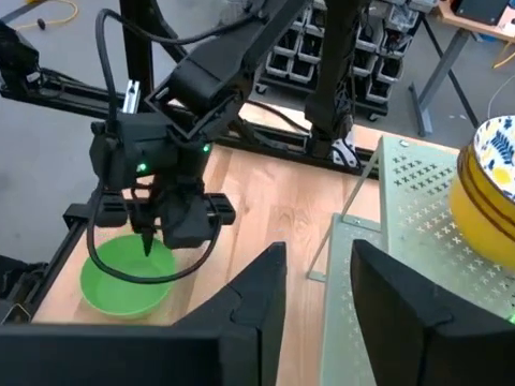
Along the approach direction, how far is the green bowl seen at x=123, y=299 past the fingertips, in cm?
29.3 cm
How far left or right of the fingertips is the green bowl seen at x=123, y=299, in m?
0.229 m left
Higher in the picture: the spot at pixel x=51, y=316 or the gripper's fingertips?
the gripper's fingertips
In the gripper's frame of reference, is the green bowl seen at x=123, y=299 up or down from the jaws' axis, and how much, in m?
0.247 m down
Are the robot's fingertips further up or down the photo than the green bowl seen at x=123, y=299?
up
